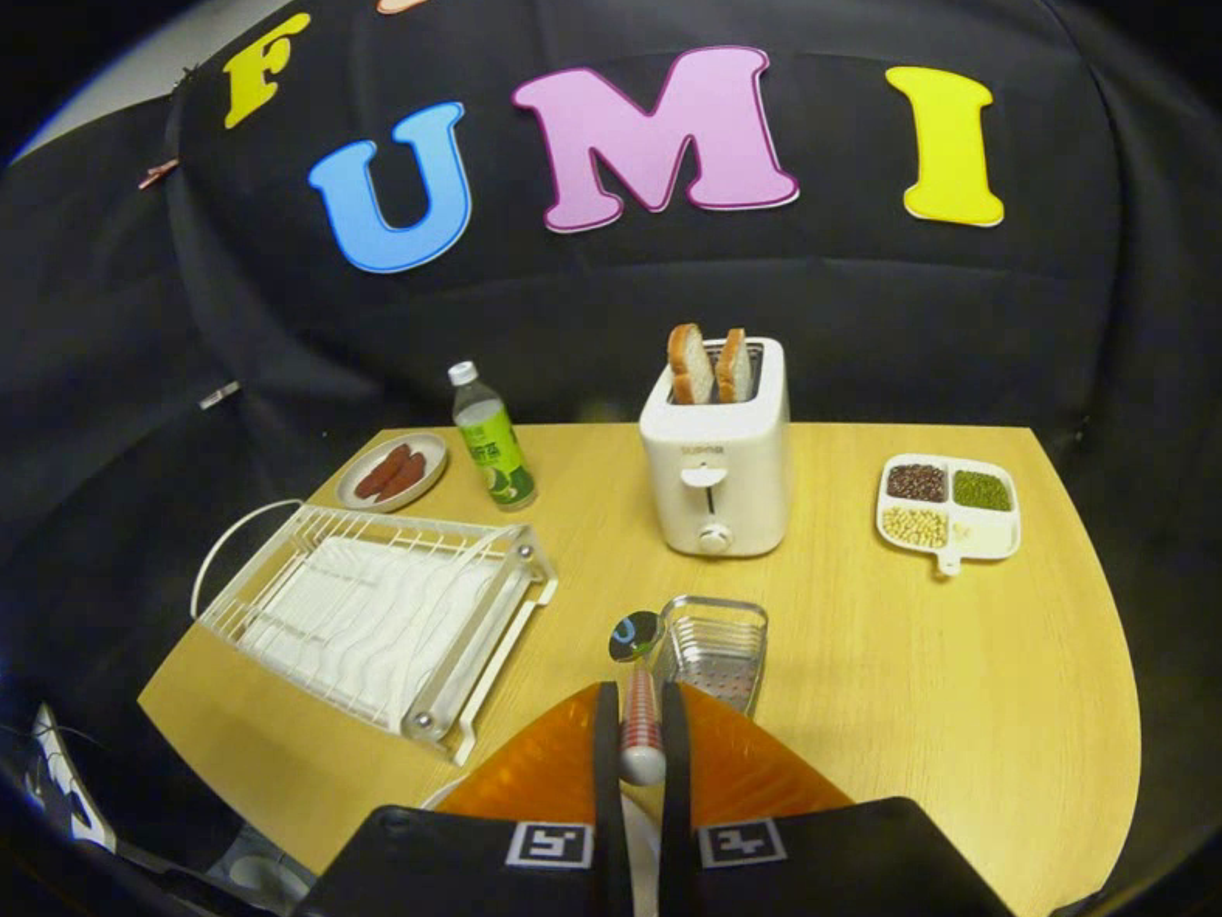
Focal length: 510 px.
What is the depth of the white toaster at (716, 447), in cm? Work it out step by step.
Physical size: about 11.8 cm
Endpoints: (646, 451), (786, 445)
Apparent size = sqrt((786 - 646)^2 + (451 - 445)^2) = 140 px
Depth = focal length * physical size / apparent size = 510 * 11.8 / 140 = 43.0 cm
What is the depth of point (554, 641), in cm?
44.3
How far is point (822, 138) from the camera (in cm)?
47.4
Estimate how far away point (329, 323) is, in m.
0.81
